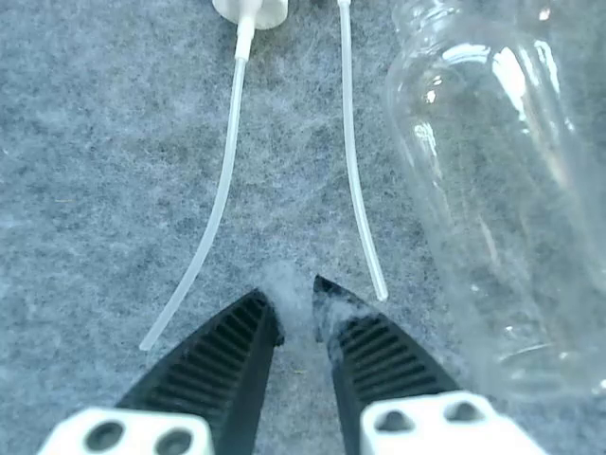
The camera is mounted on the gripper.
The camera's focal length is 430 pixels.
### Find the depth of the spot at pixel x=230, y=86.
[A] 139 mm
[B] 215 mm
[A] 139 mm

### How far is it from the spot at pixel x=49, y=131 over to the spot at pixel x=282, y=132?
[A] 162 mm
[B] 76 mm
[B] 76 mm

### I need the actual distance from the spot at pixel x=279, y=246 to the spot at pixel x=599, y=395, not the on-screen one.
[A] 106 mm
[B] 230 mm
[A] 106 mm

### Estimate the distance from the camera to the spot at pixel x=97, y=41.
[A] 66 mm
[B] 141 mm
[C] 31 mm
[B] 141 mm

